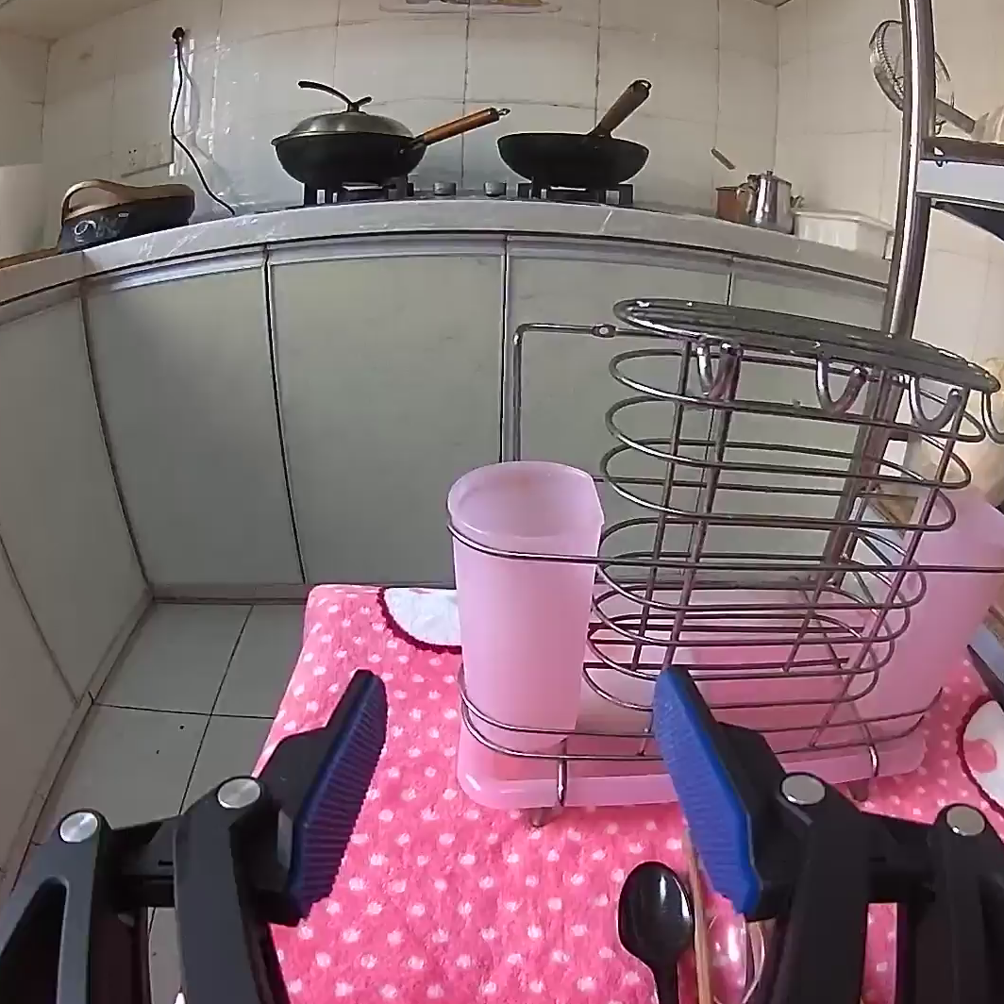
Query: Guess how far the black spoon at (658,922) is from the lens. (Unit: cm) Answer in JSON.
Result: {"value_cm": 21.0}
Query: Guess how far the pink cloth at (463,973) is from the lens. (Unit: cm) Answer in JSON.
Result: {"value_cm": 19.7}
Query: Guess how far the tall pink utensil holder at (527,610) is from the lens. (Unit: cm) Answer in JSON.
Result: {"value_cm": 21.7}
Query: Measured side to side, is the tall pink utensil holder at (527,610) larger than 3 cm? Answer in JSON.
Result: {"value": true}
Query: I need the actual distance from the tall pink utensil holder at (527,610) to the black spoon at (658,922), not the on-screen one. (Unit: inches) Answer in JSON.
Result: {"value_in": 6.1}
